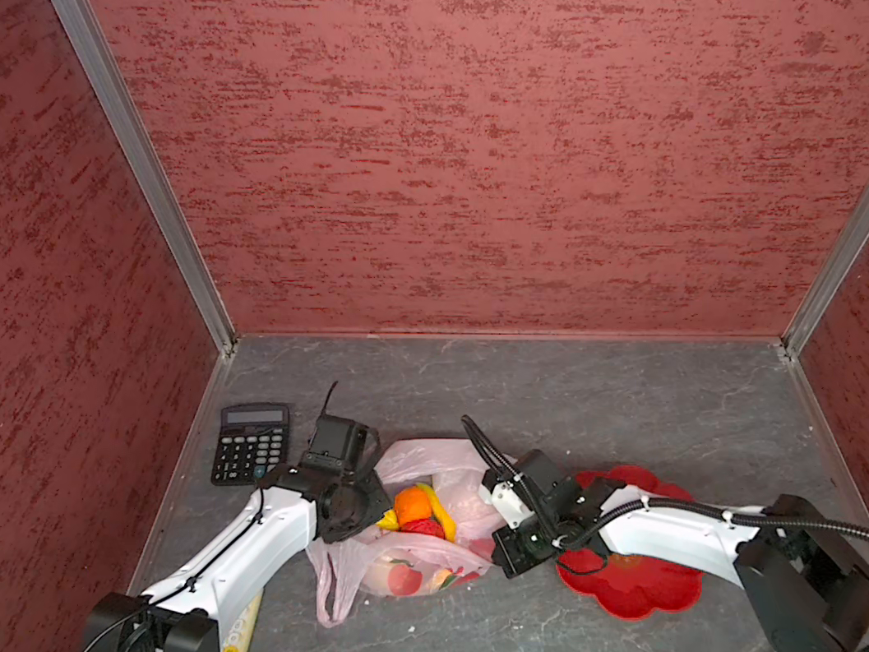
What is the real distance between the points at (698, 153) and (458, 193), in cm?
39.4
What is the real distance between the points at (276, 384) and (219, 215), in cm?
32.3
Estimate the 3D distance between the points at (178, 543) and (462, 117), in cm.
80.2
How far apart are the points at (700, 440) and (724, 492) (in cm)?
11.1
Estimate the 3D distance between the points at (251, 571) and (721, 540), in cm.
41.4
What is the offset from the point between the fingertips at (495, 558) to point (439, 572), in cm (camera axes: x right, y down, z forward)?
-8.3, 1.6, -1.8
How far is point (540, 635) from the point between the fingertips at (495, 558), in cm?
12.5
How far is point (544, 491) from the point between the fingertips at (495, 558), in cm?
22.3
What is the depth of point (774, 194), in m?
1.020
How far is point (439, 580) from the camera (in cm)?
88.4
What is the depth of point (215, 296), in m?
1.188
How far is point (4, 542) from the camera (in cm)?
69.4
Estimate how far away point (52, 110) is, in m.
0.774
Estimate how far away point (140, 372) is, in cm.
97.6
